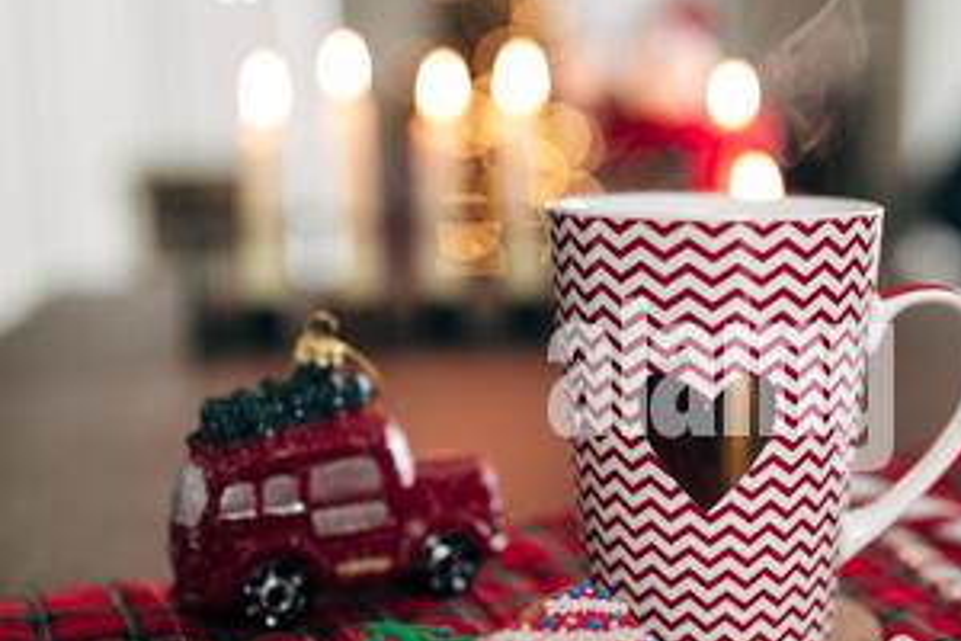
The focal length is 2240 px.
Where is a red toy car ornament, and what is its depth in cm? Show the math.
Position in the image: (321, 495)
Edge pixels: (174, 495), (498, 495)
Apparent size = 498 − 174 = 324 px
True size ≈ 9.1 cm
Distance from the camera = focal length × true size / apparent size = 2240 × 9.1 / 324 = 62.9 cm
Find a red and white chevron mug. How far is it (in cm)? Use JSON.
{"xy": [735, 411], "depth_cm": 57.0}
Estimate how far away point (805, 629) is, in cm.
59.5
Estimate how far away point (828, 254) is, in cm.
56.9
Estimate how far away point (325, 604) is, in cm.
64.5
